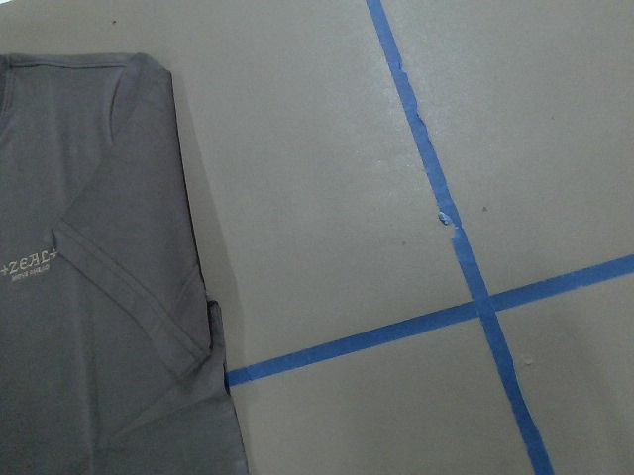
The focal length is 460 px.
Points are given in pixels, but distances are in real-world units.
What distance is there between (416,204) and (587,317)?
119 millimetres

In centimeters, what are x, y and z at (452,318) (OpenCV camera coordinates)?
(8.1, 5.0, 27.8)

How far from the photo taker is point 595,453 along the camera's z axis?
0.24 m

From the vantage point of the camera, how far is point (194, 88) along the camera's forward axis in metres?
0.36

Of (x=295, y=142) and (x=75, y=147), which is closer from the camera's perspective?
(x=295, y=142)

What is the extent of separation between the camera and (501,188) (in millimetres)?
290

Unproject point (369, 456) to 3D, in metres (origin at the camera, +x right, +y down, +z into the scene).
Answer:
(0.030, 0.130, 0.269)

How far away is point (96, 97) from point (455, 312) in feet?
1.07

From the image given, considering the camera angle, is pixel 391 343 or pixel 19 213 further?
pixel 19 213

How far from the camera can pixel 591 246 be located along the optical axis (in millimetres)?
271

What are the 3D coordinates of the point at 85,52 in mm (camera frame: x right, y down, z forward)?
(-203, -160, 399)

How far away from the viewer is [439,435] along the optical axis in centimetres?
26.4

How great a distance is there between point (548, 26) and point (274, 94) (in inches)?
7.71

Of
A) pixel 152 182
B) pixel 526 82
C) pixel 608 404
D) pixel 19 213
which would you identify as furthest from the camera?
pixel 19 213

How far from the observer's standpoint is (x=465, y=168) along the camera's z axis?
299mm

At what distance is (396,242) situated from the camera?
296 millimetres

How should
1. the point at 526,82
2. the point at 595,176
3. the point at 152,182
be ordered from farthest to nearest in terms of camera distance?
the point at 152,182
the point at 526,82
the point at 595,176

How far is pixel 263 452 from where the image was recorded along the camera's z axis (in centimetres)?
28.2

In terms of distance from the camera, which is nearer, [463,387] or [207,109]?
[463,387]

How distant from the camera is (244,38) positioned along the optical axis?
365 mm

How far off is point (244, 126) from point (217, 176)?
0.143 feet

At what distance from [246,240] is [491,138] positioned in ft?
0.59

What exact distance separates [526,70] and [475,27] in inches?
1.95
